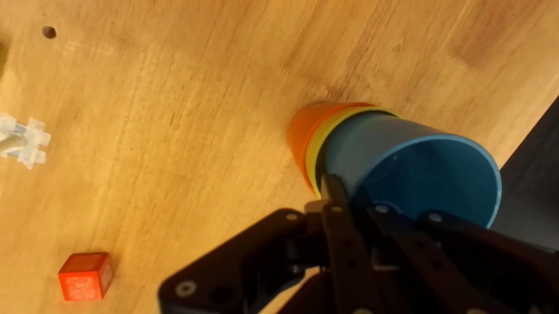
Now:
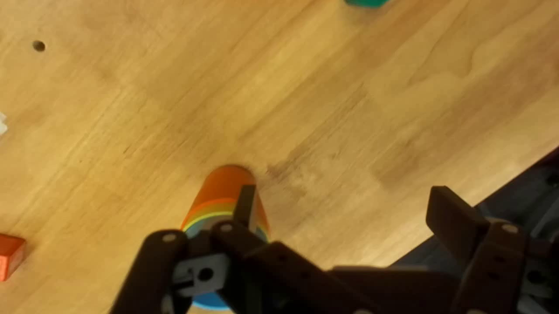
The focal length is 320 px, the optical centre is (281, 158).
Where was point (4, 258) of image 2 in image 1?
[93, 275]
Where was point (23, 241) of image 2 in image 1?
[107, 255]
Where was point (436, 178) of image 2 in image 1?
[532, 33]
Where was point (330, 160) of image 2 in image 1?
[396, 55]
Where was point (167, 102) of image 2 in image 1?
[195, 48]
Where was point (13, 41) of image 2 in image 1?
[24, 35]
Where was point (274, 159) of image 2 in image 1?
[332, 76]
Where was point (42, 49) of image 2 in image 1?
[53, 34]
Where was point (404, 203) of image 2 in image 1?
[500, 80]
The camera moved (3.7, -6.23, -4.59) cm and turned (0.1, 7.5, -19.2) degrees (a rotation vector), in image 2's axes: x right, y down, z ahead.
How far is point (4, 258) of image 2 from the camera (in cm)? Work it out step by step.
Match in image 1: (93, 275)
Lens distortion: small
Corrected for the turn = (93, 275) rotated by (-0.1, -7.5, 19.2) degrees = (0, 205)
Parallax in y = 205 - 258 = -53 px
Pixels from centre = 205 - 158 = 47 px
Depth = (focal length * move down - pixels from centre * move ahead) / parallax = (320 * (-6.23) - 47 * (-4.59)) / (-53) = (-1993.6 - (-215.73)) / (-53) = -1777.87 / (-53) = 33.5 cm
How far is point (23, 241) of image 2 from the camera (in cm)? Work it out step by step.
Match in image 1: (107, 255)
Lens distortion: small
Corrected for the turn = (107, 255) rotated by (-0.1, -7.5, 19.2) degrees = (23, 189)
Parallax in y = 189 - 241 = -52 px
Pixels from centre = 189 - 158 = 31 px
Depth = (focal length * move down - pixels from centre * move ahead) / parallax = (320 * (-6.23) - 31 * (-4.59)) / (-52) = (-1993.6 - (-142.29)) / (-52) = -1851.31 / (-52) = 35.6 cm
